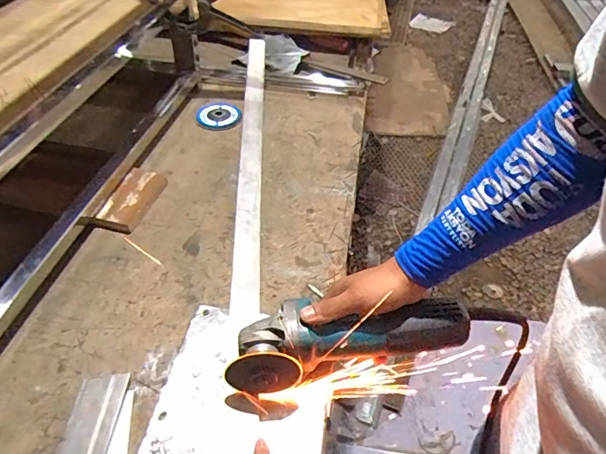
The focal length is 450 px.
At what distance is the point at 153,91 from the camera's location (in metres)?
0.95

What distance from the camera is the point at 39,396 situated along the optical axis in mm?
516

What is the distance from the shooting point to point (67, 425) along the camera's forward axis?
1.627ft

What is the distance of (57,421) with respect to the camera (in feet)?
1.64

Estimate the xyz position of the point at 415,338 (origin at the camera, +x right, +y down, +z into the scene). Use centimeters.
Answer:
(12.8, 12.6, 51.8)

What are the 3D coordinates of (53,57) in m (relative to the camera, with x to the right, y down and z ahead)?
(-0.352, -0.239, 0.627)

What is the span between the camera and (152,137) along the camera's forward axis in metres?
0.81

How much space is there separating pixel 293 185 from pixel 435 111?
195.5 cm

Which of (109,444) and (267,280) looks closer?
(109,444)

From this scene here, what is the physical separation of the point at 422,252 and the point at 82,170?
562mm

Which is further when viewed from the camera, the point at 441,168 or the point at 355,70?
the point at 441,168

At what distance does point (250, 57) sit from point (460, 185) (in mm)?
1267

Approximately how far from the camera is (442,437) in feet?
4.12

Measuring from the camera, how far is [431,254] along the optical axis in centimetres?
48.8

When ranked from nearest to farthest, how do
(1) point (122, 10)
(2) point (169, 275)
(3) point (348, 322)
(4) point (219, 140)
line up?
(3) point (348, 322), (2) point (169, 275), (1) point (122, 10), (4) point (219, 140)

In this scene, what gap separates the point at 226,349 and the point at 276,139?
47.5cm

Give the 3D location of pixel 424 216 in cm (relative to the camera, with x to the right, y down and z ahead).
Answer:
(49.6, -4.3, 185.7)

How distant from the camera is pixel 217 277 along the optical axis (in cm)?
64.4

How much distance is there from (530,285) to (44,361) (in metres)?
1.55

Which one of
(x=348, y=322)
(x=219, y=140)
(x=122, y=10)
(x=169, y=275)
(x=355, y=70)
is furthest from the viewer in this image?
(x=355, y=70)

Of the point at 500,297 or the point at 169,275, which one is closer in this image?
the point at 169,275

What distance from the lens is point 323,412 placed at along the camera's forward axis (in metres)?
0.52

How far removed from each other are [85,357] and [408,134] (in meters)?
2.08
